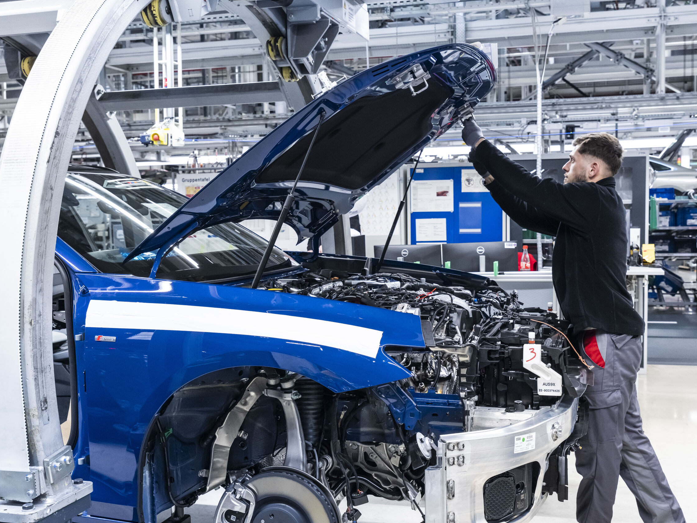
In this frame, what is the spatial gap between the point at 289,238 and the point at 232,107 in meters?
6.50

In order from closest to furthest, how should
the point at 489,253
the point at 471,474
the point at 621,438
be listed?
the point at 471,474
the point at 621,438
the point at 489,253

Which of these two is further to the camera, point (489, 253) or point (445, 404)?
point (489, 253)

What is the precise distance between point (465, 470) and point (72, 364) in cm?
131

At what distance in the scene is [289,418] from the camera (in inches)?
99.0

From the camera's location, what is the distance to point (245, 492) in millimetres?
2362

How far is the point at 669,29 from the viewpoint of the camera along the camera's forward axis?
26.6 ft

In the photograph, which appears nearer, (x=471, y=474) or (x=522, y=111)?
(x=471, y=474)

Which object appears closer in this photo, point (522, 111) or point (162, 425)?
point (162, 425)

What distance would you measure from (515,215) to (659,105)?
7.73 m

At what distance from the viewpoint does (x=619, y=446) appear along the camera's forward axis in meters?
2.95

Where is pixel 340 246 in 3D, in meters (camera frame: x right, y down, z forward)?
(-0.05, -0.10, 4.86)

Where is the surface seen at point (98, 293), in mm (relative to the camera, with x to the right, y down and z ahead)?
(-820, 106, 2374)

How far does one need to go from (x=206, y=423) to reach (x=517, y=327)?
119cm

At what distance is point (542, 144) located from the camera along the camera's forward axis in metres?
12.7

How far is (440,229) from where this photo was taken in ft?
26.9

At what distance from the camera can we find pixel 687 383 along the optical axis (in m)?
6.57

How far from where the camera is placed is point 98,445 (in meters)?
2.34

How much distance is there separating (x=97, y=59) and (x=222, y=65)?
323 inches

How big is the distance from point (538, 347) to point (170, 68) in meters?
4.01

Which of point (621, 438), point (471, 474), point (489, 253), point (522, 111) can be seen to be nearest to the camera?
point (471, 474)

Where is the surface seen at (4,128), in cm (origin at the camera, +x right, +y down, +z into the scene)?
(-640, -246, 1352)

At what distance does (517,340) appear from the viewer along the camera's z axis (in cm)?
252
